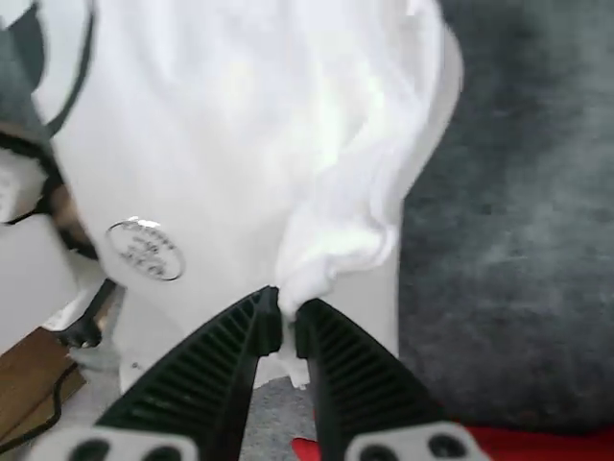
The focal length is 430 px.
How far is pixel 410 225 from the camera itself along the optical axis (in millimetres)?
153

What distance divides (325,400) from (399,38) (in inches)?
3.68

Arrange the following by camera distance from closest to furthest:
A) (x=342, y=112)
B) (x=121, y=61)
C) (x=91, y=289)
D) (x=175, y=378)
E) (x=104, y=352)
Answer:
1. (x=175, y=378)
2. (x=342, y=112)
3. (x=121, y=61)
4. (x=91, y=289)
5. (x=104, y=352)

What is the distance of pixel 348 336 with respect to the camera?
0.11 meters

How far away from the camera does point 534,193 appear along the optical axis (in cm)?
13.4

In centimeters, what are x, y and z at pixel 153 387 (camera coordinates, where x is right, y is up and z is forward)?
(-3.3, -3.2, 8.8)

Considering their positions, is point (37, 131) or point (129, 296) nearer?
point (37, 131)

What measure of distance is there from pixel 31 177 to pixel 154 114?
0.08 metres

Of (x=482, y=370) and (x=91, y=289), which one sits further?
(x=91, y=289)

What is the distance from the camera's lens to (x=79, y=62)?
154mm

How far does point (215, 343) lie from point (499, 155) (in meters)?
0.10

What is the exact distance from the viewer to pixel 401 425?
8.3 centimetres

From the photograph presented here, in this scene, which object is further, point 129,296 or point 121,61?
point 129,296

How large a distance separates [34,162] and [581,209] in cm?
22.0

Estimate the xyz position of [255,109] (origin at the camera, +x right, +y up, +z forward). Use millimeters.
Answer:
(-19, 39, 139)

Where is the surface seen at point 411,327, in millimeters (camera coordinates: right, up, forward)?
(38, -39, 174)

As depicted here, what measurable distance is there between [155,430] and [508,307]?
0.409ft

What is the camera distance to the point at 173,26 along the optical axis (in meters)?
0.14

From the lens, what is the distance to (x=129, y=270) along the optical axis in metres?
0.20

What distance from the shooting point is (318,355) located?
0.338ft

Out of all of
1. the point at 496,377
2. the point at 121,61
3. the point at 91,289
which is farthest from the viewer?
the point at 91,289

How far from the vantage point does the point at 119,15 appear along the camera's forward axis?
0.475ft

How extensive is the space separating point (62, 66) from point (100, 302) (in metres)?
0.13
